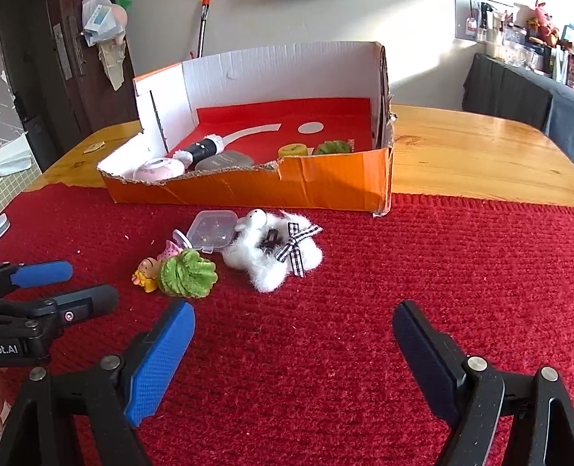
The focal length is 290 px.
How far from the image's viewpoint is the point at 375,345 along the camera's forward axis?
13.4 centimetres

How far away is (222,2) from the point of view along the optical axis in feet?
3.362

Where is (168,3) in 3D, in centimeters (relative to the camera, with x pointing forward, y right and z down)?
(105.0, -63.3, -120.6)

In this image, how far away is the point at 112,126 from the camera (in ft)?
1.898

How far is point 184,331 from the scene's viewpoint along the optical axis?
10.3 cm

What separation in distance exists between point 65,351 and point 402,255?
0.243m

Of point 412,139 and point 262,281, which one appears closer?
point 262,281

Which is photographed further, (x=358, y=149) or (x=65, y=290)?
(x=358, y=149)

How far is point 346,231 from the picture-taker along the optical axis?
199 millimetres

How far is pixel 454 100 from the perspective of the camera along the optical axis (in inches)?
42.29

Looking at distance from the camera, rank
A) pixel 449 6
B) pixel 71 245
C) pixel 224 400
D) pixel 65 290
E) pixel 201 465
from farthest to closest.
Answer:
pixel 449 6
pixel 71 245
pixel 65 290
pixel 224 400
pixel 201 465

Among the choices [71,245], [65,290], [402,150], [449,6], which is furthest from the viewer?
[449,6]

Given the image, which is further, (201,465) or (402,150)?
(402,150)

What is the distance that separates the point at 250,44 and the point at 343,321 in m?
1.415

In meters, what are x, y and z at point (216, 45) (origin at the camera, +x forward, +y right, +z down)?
(1.197, -0.361, -0.952)

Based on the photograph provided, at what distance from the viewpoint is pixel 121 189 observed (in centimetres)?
24.9

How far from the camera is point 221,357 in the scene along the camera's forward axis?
13.9 centimetres

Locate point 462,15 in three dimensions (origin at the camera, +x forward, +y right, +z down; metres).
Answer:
(0.785, 0.754, -0.938)

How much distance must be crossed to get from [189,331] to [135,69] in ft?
6.142

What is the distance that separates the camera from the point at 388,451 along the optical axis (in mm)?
92

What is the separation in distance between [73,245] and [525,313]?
14.83 inches

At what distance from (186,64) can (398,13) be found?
1.076m

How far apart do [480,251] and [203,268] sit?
7.26 inches
